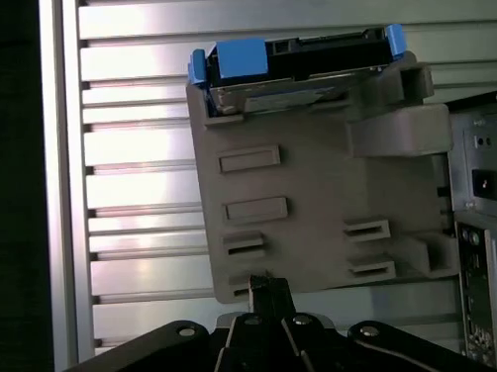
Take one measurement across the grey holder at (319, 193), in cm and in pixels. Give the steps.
Real span ~ 21.6 cm
Edge pixels: (201, 196), (431, 163)
Span in the image = sqrt((431 - 201)**2 + (196 - 163)**2) = 232 px
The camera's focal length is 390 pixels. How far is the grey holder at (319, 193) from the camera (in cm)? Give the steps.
Depth = focal length * real span / span in the image = 390 * 21.6 / 232 = 36.3 cm
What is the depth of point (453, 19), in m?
0.375
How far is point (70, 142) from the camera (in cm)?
36.2
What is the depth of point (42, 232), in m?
1.176
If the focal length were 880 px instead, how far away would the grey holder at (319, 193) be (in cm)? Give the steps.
Depth = focal length * real span / span in the image = 880 * 21.6 / 232 = 81.9 cm
